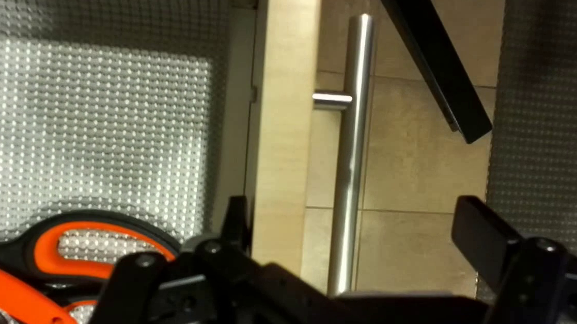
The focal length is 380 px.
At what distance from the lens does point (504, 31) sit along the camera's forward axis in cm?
101.8

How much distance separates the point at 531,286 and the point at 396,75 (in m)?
0.979

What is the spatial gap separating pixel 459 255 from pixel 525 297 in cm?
110.4

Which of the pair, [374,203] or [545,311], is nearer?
[545,311]

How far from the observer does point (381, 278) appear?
1046 mm

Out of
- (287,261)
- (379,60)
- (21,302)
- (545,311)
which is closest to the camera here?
(545,311)

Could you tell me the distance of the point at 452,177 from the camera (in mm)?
1057

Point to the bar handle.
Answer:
(350,165)

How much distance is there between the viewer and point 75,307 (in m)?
0.214

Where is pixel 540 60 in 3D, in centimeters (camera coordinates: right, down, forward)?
(67.6, -27.3, 103.8)

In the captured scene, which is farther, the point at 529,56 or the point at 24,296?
the point at 529,56

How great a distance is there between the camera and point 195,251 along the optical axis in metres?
0.113

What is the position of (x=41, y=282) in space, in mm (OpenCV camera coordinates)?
(-142, 70, 214)

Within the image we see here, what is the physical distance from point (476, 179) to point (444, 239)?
188mm

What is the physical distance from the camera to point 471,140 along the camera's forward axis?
3.325 ft

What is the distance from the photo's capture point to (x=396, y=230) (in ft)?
3.425

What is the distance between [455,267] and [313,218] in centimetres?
44.0

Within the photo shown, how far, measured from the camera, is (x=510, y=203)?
1.057m
